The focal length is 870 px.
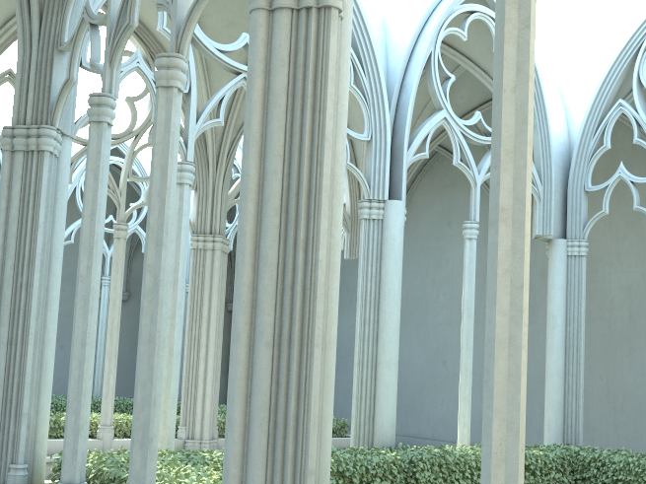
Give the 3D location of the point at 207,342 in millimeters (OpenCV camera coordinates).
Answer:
(-1959, 1710, 14804)

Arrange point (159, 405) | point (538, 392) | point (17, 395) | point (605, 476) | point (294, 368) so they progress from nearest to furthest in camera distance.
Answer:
point (294, 368) → point (159, 405) → point (17, 395) → point (605, 476) → point (538, 392)

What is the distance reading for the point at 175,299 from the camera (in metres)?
9.59

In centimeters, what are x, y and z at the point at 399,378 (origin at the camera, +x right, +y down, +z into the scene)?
(201, 356, 2271)

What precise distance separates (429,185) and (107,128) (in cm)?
1599

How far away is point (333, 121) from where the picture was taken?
496 centimetres

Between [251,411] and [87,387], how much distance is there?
9.81 ft

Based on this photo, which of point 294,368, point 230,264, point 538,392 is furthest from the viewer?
point 230,264

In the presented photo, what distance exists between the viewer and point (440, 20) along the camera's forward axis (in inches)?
482

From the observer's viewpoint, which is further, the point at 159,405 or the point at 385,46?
the point at 385,46

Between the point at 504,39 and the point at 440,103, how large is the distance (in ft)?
28.4

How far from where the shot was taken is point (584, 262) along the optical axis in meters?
13.5

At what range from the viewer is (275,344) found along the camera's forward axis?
4707mm

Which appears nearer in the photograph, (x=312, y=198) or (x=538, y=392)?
(x=312, y=198)

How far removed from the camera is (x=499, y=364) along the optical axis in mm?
3529

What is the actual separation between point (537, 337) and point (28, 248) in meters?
13.4

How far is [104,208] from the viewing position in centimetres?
747

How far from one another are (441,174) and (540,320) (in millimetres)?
5057

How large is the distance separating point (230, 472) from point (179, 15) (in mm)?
3581

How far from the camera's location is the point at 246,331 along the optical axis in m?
4.74

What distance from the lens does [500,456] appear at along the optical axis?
3.47 metres

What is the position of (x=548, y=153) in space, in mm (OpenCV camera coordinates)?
(3473, -1360, 13494)

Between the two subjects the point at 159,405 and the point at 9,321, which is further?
the point at 9,321
